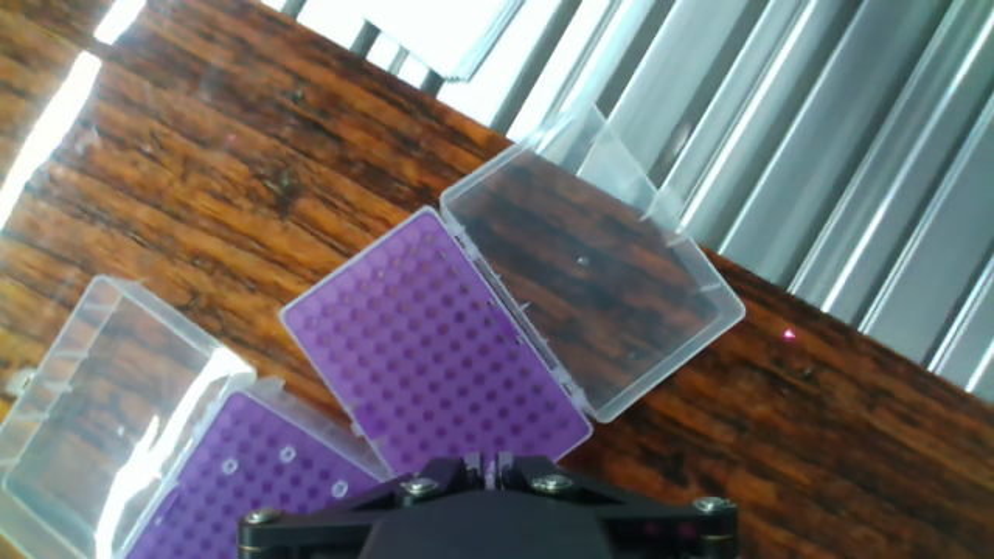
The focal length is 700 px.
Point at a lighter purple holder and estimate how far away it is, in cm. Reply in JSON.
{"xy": [420, 350], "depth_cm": 30.1}
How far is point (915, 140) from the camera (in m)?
0.34
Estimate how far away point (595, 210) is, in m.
0.34
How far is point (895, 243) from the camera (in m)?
0.34
